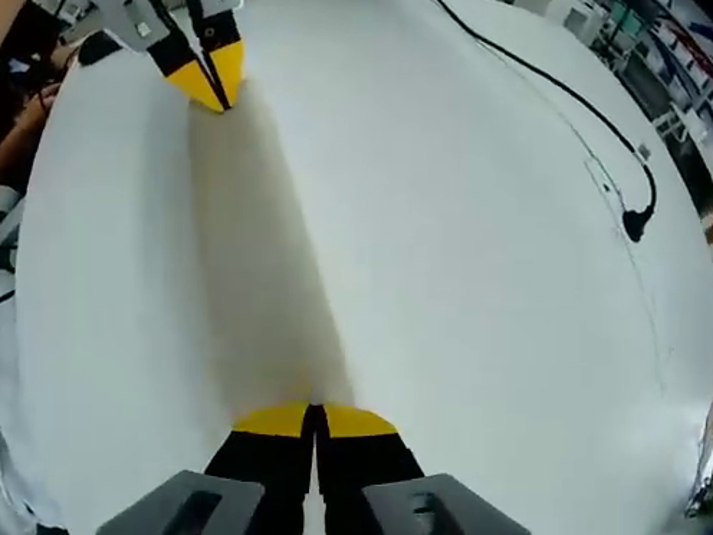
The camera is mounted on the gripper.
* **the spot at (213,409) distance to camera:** 13.7 cm.
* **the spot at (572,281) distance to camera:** 20.1 cm.
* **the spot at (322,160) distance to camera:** 19.8 cm.
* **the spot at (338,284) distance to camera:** 17.1 cm.
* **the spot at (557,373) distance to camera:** 17.4 cm.
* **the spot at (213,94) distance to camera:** 14.9 cm.
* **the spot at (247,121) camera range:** 20.2 cm.
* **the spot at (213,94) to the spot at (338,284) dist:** 14.0 cm.
